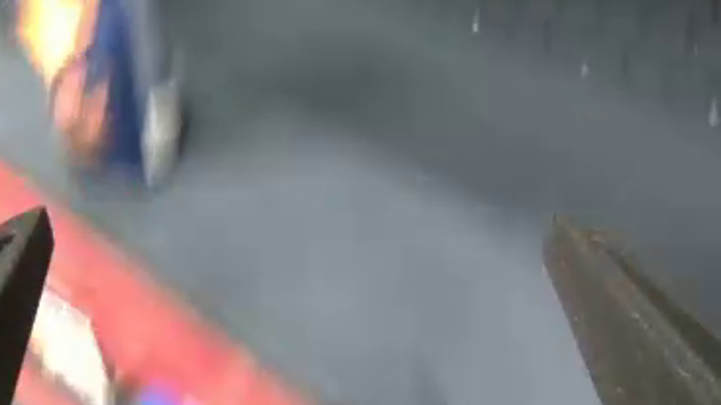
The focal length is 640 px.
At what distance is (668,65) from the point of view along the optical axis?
1.421 feet

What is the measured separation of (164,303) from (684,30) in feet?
1.123

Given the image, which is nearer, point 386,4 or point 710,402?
point 710,402

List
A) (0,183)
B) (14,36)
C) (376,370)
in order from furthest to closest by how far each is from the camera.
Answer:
(14,36) → (0,183) → (376,370)

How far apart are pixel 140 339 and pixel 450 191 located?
0.595 ft

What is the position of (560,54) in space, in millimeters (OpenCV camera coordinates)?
(128, -96, 455)

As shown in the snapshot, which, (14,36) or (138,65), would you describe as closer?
(138,65)

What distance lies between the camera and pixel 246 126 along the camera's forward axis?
382mm

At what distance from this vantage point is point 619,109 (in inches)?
16.62

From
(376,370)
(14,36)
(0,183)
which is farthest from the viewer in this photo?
(14,36)

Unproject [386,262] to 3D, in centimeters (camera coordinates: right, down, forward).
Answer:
(1.1, 3.0, 32.2)

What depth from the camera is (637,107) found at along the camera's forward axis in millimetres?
424

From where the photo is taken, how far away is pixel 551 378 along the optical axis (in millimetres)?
287

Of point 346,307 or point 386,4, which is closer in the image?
point 346,307

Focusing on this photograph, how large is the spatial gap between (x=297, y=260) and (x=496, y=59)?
215 millimetres

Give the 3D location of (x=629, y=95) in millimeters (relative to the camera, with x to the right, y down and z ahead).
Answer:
(163, -65, 432)

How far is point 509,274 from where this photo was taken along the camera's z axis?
32.4cm

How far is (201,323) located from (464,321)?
0.121 meters

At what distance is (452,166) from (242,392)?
0.178 metres

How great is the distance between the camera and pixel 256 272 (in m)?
0.308

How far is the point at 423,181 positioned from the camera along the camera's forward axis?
364 millimetres

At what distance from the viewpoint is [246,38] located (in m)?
0.446

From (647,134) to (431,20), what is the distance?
0.163m
